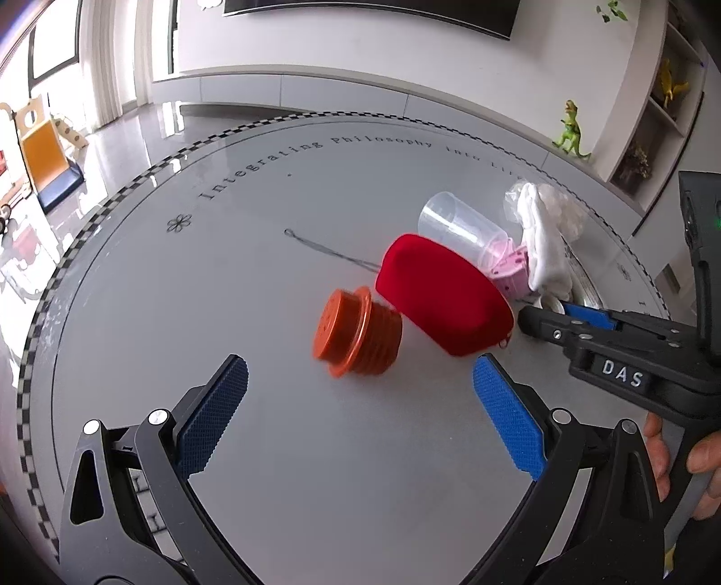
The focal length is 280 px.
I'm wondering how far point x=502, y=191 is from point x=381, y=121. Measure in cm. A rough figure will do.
Best guess: 23 centimetres.
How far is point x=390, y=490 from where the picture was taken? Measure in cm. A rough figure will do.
10 centimetres from the camera.
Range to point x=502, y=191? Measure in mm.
About 311 millimetres.
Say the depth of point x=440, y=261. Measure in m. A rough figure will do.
Somewhere near 0.15 metres.
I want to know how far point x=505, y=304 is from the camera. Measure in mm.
145 millimetres from the camera.
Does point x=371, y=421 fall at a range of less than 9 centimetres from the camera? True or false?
False.
